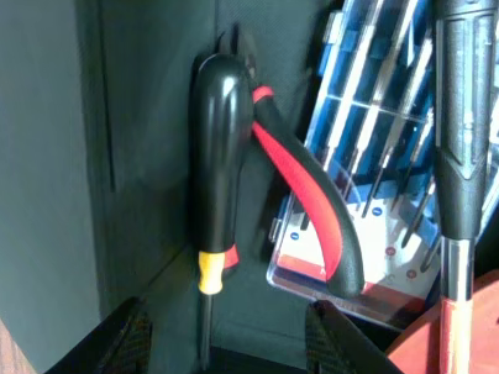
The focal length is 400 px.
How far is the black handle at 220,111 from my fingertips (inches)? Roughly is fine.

3 inches.

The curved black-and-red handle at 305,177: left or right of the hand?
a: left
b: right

b

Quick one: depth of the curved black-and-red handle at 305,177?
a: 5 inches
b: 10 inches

a

